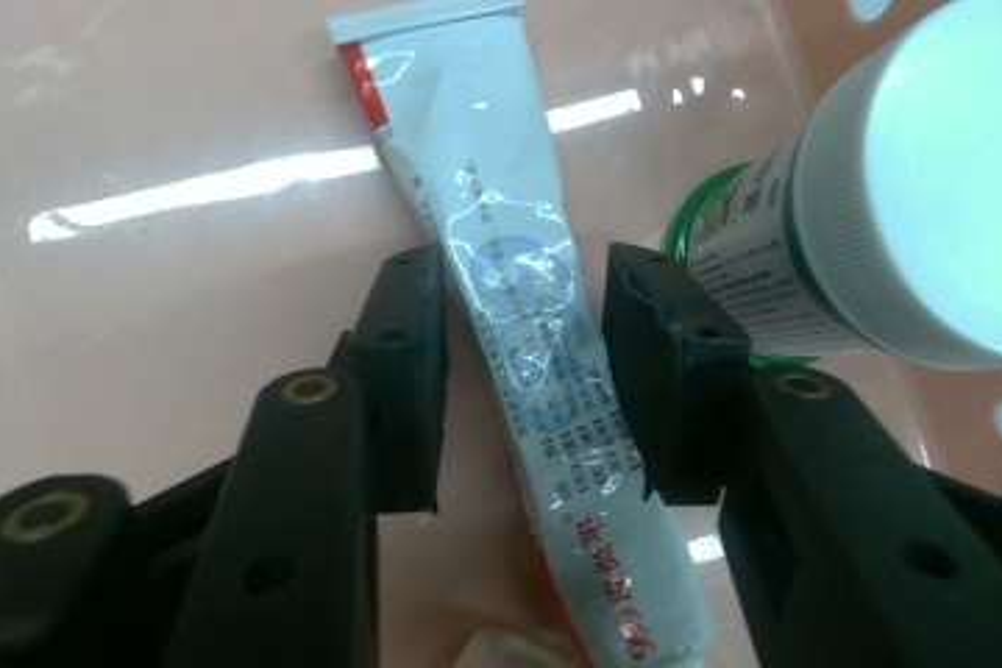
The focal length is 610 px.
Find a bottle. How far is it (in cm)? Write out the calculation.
Position in the image: (903, 210)
Edges: (885, 48), (885, 349)
Size in the image = 349 − 48 = 301 px
True size ≈ 3.3 cm
Depth = focal length × true size / size in the image = 610 × 3.3 / 301 = 6.7 cm
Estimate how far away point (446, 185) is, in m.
0.093
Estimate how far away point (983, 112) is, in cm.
6.2
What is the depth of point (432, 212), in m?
0.093
